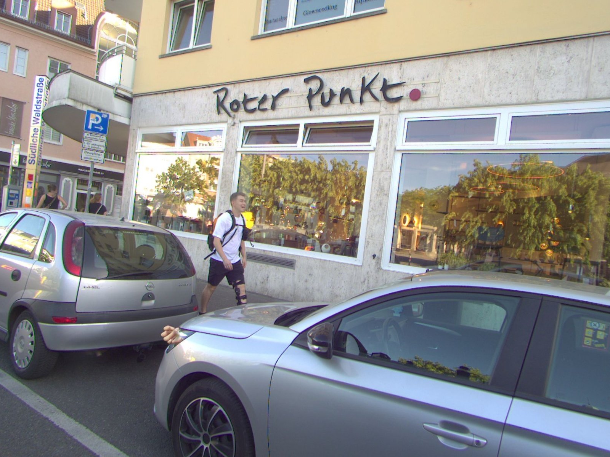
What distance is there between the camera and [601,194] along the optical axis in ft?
27.0

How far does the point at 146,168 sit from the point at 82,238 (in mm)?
7647

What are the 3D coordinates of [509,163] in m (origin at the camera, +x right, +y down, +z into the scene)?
(3.44, -1.05, 6.26)

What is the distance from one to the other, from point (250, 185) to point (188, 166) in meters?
3.89

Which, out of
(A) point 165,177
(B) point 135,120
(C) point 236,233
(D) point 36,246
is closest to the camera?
(D) point 36,246

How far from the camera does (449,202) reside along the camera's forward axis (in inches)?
447

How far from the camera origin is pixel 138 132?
33.7ft

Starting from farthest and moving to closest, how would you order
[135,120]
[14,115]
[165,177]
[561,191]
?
[14,115] > [561,191] > [165,177] > [135,120]

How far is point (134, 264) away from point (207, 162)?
41.0 feet

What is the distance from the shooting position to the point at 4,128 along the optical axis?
74.2 feet

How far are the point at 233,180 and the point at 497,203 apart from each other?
11861 millimetres

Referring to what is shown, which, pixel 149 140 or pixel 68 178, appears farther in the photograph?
pixel 68 178

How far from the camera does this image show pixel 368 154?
21.6 feet

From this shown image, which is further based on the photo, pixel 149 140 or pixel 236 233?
pixel 149 140

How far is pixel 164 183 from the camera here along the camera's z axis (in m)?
11.1

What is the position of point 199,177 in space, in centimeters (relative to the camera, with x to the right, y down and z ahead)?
(-427, -198, 1546)

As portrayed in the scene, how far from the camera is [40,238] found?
3.47 m

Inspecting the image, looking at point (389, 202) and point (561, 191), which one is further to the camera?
point (561, 191)

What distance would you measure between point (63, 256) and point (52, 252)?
0.15 meters

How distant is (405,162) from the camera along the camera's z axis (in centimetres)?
668

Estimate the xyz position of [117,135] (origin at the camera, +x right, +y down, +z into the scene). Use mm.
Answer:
(-5858, -2791, 12047)

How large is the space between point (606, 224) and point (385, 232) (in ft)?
14.9

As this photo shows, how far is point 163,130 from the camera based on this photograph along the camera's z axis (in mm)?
9711
